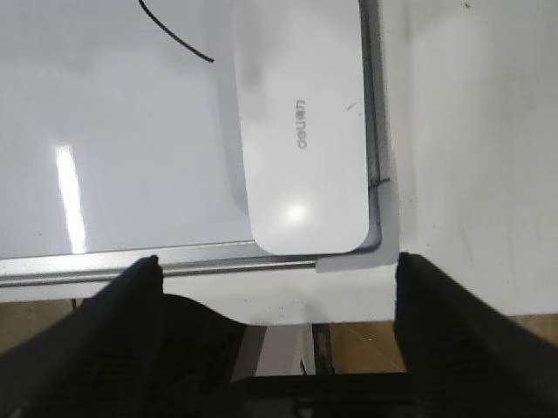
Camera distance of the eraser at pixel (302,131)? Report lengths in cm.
Roughly 21 cm from the viewpoint.
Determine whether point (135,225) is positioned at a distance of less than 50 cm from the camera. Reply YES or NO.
YES
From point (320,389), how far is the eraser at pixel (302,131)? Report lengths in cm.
I'd say 18 cm.
